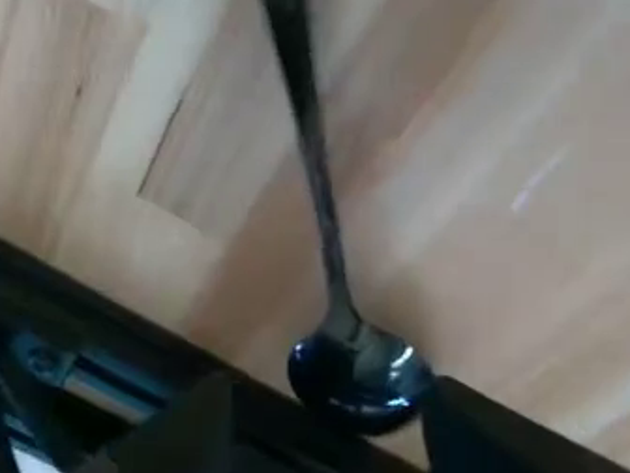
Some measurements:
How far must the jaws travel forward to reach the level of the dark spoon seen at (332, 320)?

8 centimetres.

